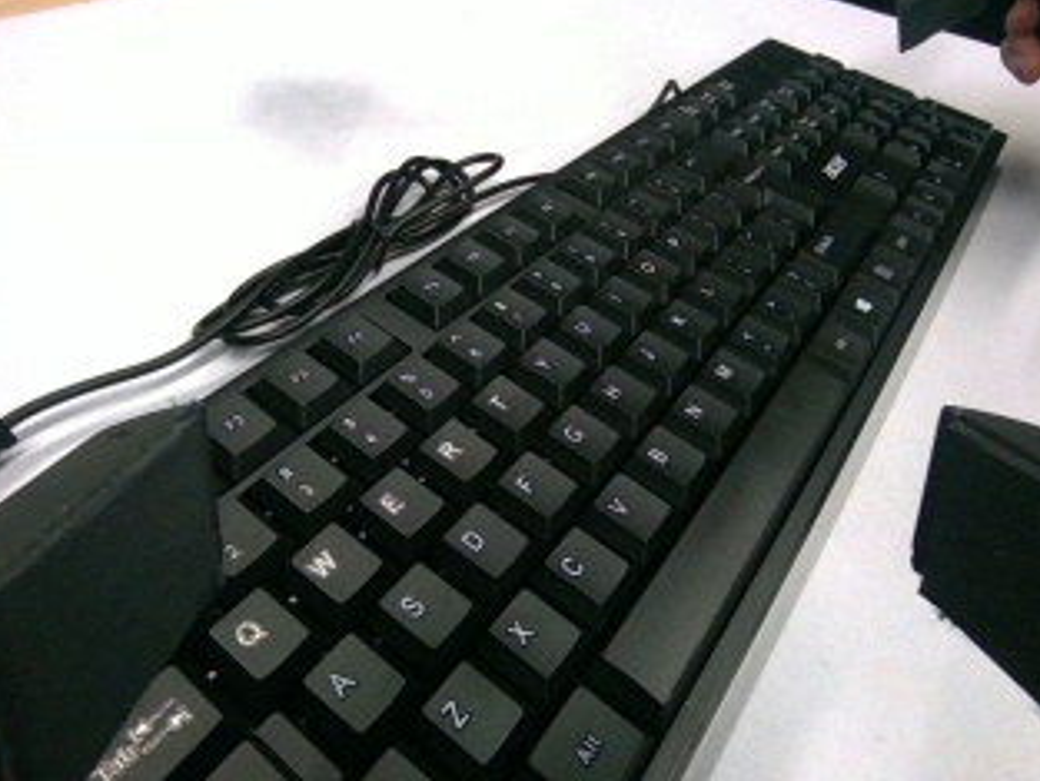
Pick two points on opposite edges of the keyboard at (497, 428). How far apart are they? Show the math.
True span: about 12.8 cm
Edges: (307, 330), (782, 576)
Span in pixels = sqrt((782 - 307)^2 + (576 - 330)^2) = 535 px
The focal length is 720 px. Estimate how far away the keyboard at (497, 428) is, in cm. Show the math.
Depth = focal length * true span / span in pixels = 720 * 12.8 / 535 = 17.2 cm
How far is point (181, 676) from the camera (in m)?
0.124
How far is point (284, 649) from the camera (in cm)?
12.9
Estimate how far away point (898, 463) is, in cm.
20.6
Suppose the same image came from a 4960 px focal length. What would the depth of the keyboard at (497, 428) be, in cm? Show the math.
Depth = focal length * true span / span in pixels = 4960 * 12.8 / 535 = 118.7 cm
